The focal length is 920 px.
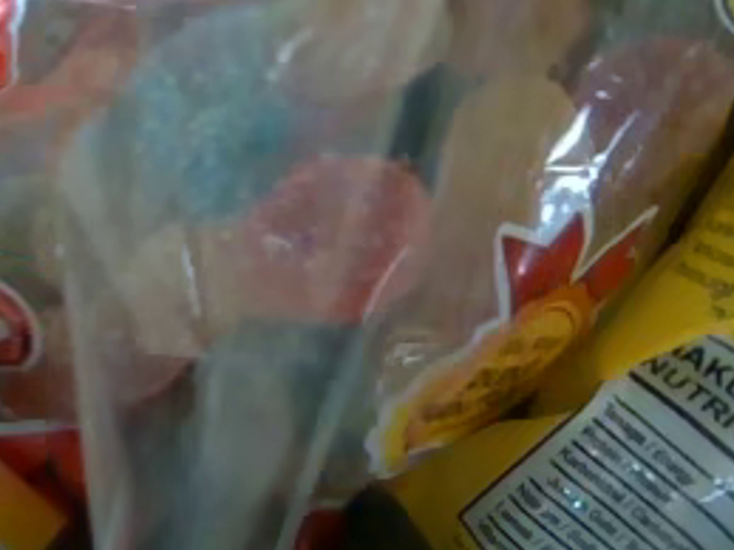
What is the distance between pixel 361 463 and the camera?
86mm

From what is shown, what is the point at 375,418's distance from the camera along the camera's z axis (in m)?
0.086

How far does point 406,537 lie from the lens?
83 millimetres

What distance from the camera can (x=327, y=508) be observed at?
0.085 meters

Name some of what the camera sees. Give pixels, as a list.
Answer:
- clear gummy bag [256, 126]
